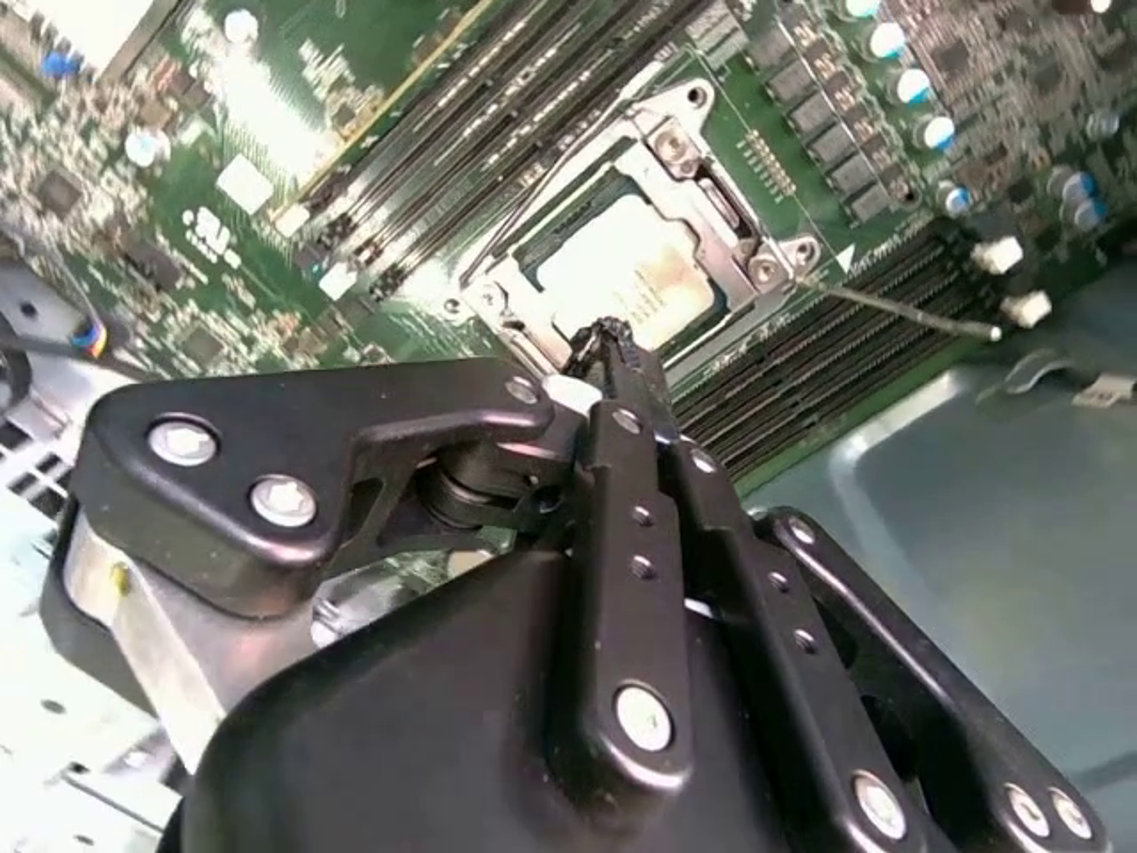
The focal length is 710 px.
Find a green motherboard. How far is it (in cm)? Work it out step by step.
Position in the image: (274, 185)
Edges: (38, 244), (1107, 244)
Size in the image = 1107 − 38 = 1069 px
Actual size ≈ 33.0 cm
Distance = focal length × actual size ÷ size in the image = 710 × 33.0 ÷ 1069 = 21.9 cm
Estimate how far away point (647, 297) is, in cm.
21.4
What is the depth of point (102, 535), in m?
0.07
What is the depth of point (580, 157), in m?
0.20
